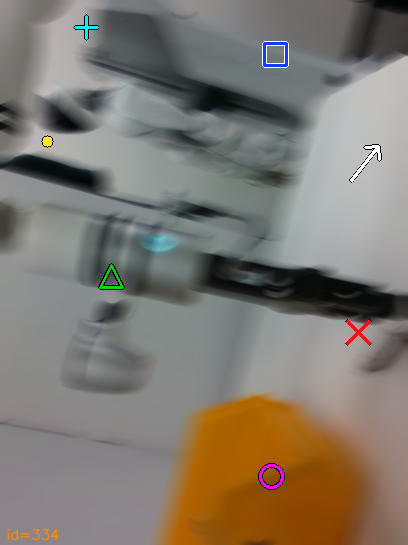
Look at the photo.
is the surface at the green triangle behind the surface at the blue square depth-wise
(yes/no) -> No.
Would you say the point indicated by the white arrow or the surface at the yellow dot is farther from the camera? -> The surface at the yellow dot.
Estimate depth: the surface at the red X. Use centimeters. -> About 48.9 cm.
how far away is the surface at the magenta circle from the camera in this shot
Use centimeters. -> About 39.5 cm.
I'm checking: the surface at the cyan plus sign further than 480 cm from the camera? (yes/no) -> No.
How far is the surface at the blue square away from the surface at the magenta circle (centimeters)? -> About 185.5 cm.
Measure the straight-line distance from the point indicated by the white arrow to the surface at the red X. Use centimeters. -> About 19.6 cm.
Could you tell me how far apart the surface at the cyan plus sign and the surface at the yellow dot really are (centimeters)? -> About 58.7 cm.
